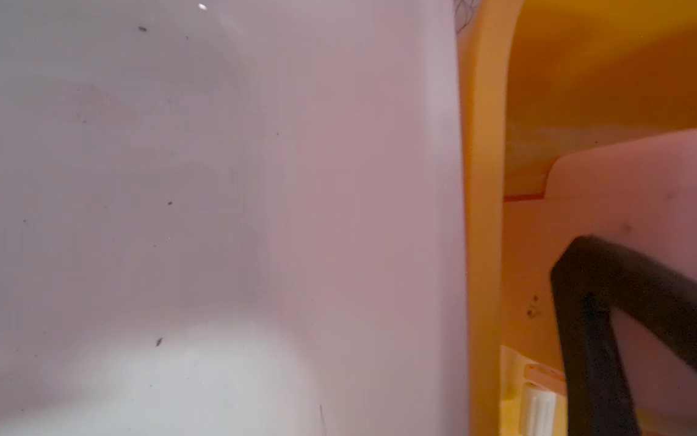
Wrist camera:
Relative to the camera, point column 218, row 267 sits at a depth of 0.129 metres.
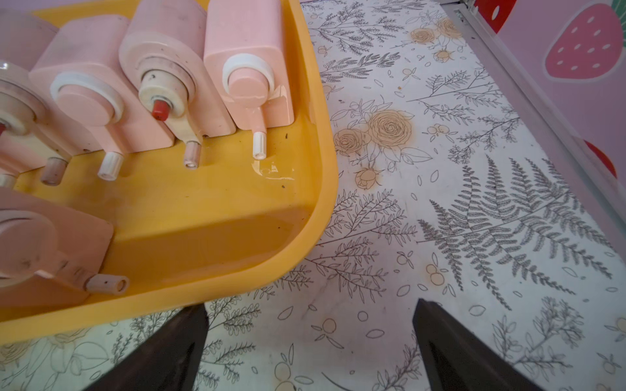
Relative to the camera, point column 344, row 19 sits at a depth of 0.285 metres.
